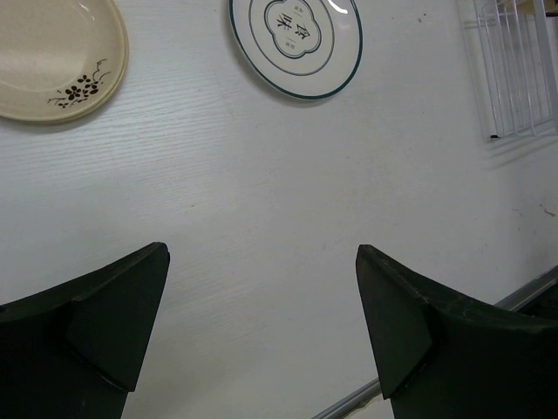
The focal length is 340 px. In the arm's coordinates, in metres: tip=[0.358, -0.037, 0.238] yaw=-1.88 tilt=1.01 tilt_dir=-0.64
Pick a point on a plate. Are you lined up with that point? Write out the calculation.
Plate: at (301, 44)
Going straight down, the gripper lands at: (170, 237)
Gap right in the picture ≈ 0.149 m
Gap up in the picture ≈ 0.232 m
Picture right, in the arm's axes = (cos(yaw), sin(yaw)) = (cos(-1.88), sin(-1.88)) = (-0.304, -0.953)
Picture up, in the arm's axes = (-sin(yaw), cos(yaw)) = (0.953, -0.304)
Move = gap right × picture right + gap up × picture up = 0.149 × (-0.304, -0.953) + 0.232 × (0.953, -0.304) = (0.176, -0.213) m
New position = tip + move = (0.358, -0.037) + (0.176, -0.213) = (0.534, -0.250) m
Length of the move = √(0.176² + (-0.213)²) = 0.276 m
Lined up (within 0.02 m)? 0.276 ≥ 0.02, so no
